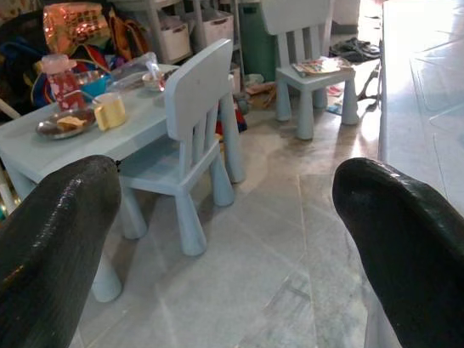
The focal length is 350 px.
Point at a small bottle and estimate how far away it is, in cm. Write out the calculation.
Pixel: (58, 67)
Opposite edges: (56, 55), (68, 109)
Size in the image = √((68 - 56)² + (109 - 55)²) = 55 px
Actual size ≈ 16.3 cm
Distance = focal length × actual size / size in the image = 350 × 16.3 / 55 = 103.7 cm
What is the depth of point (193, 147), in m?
1.023
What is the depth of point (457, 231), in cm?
6.3
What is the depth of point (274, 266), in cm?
103.3
